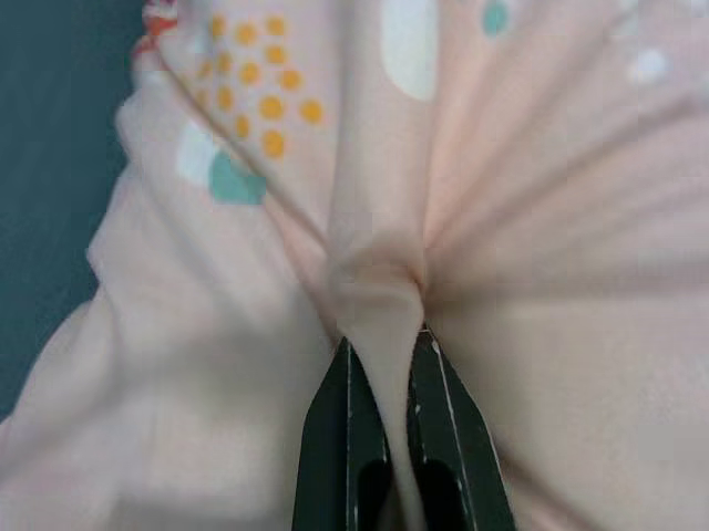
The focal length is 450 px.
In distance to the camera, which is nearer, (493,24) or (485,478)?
(485,478)

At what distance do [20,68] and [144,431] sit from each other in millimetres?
137

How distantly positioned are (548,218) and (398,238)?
0.032 metres

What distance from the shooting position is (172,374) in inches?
3.89

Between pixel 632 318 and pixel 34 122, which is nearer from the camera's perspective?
pixel 632 318

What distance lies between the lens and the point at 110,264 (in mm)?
110

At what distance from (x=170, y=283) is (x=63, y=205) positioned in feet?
0.266

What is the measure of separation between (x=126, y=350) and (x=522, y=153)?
0.320 ft

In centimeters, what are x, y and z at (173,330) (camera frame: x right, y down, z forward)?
(-4.2, 1.5, 10.2)

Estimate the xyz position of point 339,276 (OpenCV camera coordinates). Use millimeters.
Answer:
(-4, 2, 95)

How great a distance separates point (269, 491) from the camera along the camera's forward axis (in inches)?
3.51

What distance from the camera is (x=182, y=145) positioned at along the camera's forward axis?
0.353ft

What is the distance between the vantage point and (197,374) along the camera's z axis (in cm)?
9.9

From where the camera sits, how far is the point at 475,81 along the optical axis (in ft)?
0.326

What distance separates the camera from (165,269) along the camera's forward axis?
0.107 meters

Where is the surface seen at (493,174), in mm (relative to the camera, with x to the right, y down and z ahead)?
(30, -20, 99)

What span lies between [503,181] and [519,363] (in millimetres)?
38

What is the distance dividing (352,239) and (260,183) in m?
0.027

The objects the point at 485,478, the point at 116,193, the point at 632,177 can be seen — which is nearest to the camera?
the point at 485,478

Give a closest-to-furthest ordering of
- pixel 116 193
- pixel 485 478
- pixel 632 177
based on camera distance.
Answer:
1. pixel 485 478
2. pixel 632 177
3. pixel 116 193

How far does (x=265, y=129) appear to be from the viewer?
10.4 centimetres

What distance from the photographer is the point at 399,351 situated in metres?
0.077

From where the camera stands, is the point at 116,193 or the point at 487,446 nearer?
the point at 487,446
